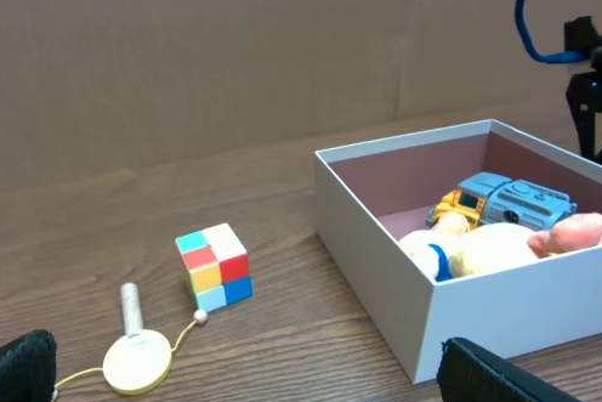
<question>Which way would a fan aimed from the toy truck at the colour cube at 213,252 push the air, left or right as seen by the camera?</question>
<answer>Left.</answer>
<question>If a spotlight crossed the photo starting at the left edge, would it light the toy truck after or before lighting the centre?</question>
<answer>After.</answer>
